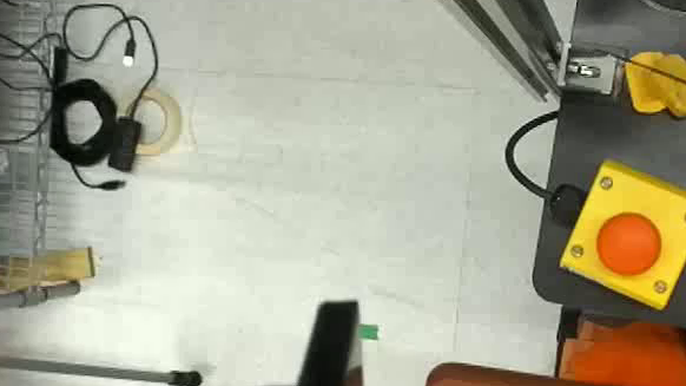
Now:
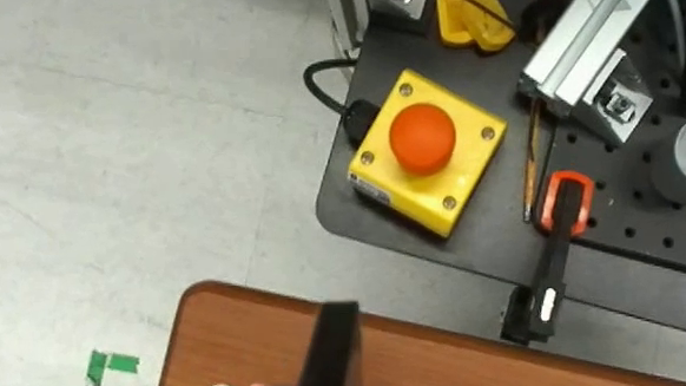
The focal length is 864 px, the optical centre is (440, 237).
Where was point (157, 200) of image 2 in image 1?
[372, 183]
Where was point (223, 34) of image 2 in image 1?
[409, 15]
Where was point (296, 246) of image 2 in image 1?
[506, 208]
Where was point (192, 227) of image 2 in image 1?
[407, 205]
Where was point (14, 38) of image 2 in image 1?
[225, 49]
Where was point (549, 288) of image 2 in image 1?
out of view
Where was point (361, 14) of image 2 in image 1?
[553, 89]
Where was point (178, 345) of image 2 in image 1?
out of view
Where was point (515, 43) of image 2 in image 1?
out of view
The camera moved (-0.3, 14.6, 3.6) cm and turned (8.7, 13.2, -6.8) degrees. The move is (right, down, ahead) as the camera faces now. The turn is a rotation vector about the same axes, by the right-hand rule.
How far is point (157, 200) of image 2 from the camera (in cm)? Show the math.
Same point in image 1: (372, 183)
Lens distortion: small
Corrected for the turn = (372, 183) rotated by (-8.7, -13.2, 6.8) degrees = (163, 295)
Disparity in y = 295 − 200 = 95 px
Pixels from centre = 295 − 237 = 58 px
Depth = (focal length × move down − pixels from centre × move ahead) ÷ disparity = (864 × 14.6 − 58 × 3.6) ÷ 95 = (12614.4 − 208.8) ÷ 95 = 12405.6 ÷ 95 = 130.6 cm
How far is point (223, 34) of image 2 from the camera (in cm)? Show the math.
Same point in image 1: (409, 15)
Lens distortion: small
Corrected for the turn = (409, 15) rotated by (-8.7, -13.2, 6.8) degrees = (228, 132)
Disparity in y = 132 − 34 = 98 px
Pixels from centre = 132 − 237 = -105 px
Depth = (focal length × move down − pixels from centre × move ahead) ÷ disparity = (864 × 14.6 − (-105) × 3.6) ÷ 98 = (12614.4 − (-378)) ÷ 98 = 12992.4 ÷ 98 = 132.6 cm
